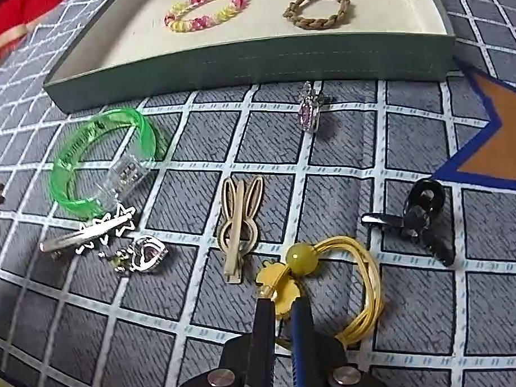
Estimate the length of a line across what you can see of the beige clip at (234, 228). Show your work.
True size ≈ 1.9 cm
Edge pixels: (220, 227), (258, 231)
Size in pixels = √((258 - 220)² + (231 - 227)²) = 38 px
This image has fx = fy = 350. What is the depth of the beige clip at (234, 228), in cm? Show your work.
Distance = focal length × true size / size in pixels = 350 × 1.9 / 38 = 17.5 cm
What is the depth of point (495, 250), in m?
0.13
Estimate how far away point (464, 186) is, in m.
0.15
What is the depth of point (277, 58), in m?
0.18
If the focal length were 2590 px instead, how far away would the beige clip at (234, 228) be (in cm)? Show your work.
Distance = focal length × true size / size in pixels = 2590 × 1.9 / 38 = 129.5 cm
